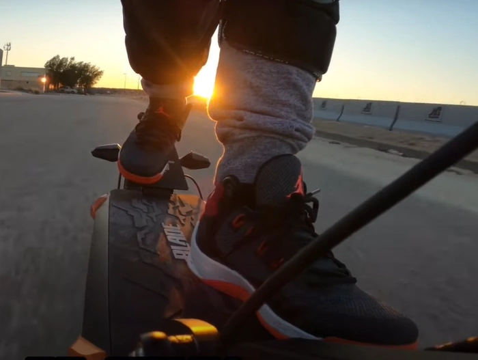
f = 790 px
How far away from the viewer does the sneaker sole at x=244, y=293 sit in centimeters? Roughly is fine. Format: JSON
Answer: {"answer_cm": 95}
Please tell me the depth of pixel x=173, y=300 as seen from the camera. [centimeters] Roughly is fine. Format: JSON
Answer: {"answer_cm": 97}
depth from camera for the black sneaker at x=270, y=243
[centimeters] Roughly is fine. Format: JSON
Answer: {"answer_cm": 93}
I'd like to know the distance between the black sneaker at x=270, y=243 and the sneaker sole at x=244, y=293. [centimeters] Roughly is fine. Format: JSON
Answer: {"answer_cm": 7}
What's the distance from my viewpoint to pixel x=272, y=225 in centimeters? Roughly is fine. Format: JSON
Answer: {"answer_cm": 95}
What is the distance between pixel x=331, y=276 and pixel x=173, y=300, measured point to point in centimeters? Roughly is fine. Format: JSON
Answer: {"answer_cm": 20}
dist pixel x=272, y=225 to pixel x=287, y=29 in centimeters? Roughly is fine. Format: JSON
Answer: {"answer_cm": 25}
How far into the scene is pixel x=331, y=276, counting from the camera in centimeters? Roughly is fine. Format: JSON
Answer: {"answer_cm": 90}
